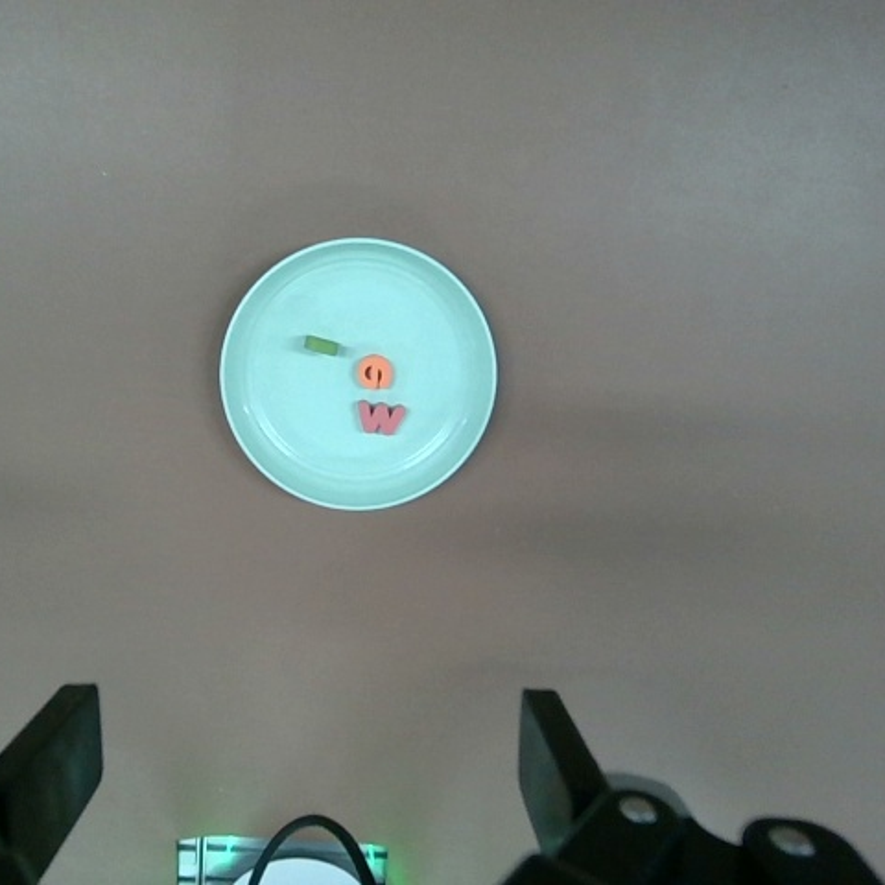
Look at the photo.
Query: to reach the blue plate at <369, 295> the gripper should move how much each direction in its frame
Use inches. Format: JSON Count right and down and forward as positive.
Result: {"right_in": 0.7, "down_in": -5.0, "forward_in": 14.5}
